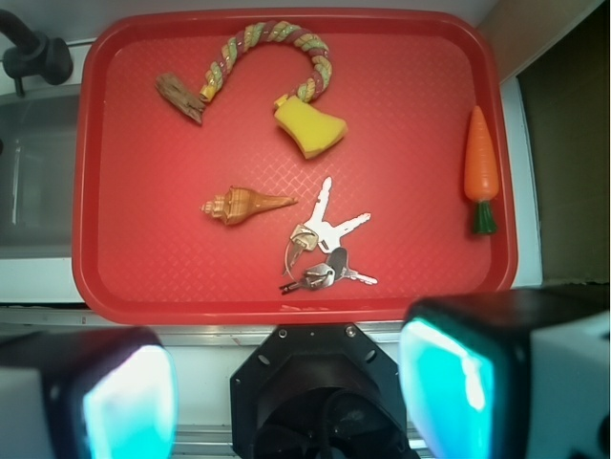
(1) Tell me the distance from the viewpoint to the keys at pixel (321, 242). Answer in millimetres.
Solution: 289mm, roughly.
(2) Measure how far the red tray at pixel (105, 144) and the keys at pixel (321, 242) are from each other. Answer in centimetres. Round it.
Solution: Roughly 23cm.
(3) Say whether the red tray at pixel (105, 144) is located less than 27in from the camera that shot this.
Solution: yep
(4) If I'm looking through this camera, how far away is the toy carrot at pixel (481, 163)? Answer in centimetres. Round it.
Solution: Estimated at 28cm.
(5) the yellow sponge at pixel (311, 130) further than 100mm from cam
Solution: yep
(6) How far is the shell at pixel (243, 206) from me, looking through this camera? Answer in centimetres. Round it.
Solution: I'd say 27cm.
